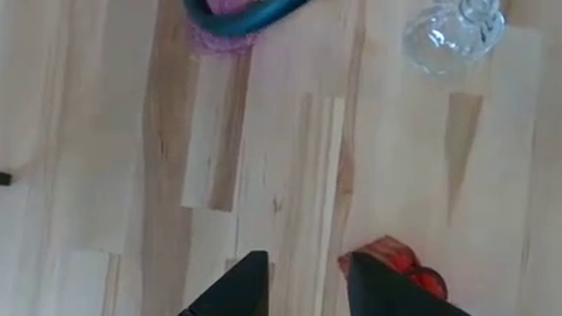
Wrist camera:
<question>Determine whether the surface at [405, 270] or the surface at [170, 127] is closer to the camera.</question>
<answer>The surface at [405, 270].</answer>
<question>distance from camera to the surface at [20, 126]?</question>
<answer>40 cm.</answer>
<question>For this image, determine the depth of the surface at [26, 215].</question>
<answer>39 cm.</answer>
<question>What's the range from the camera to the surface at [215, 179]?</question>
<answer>40 cm.</answer>
